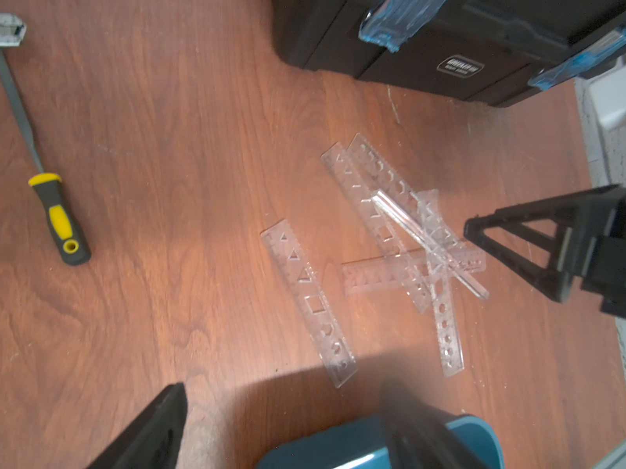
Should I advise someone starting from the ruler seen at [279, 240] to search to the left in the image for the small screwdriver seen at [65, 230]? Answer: yes
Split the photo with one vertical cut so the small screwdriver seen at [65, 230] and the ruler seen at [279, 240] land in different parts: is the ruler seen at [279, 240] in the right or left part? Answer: right
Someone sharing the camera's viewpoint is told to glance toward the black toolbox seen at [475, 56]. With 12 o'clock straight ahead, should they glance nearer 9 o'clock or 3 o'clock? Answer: 3 o'clock
